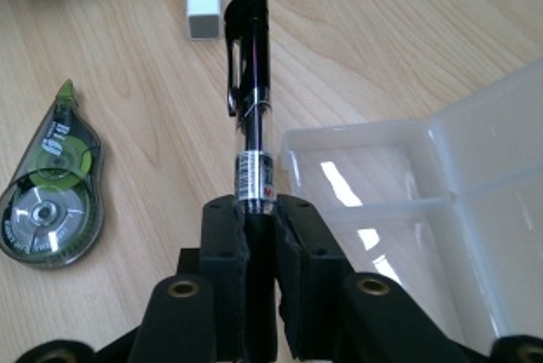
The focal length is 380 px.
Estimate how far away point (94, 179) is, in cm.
18.3
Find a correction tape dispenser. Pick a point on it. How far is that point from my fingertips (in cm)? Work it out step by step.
Where the fingertips would meet: at (254, 221), depth ≈ 11.2 cm
Correction tape dispenser: at (49, 195), depth ≈ 17.7 cm
Ahead = object depth − fingertip depth = 17.7 − 11.2 = 6.5 cm
Right of the fingertips ≈ -9.1 cm
Down from the fingertips ≈ -0.8 cm
Distance = √(ahead² + right² + down²) = √(6.5² + (-9.1)² + (-0.8)²) = 11.2 cm
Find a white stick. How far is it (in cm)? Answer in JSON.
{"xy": [205, 13], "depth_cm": 21.0}
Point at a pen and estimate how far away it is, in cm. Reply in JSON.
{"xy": [250, 122], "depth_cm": 11.1}
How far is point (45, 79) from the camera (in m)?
0.22
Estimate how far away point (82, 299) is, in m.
0.17
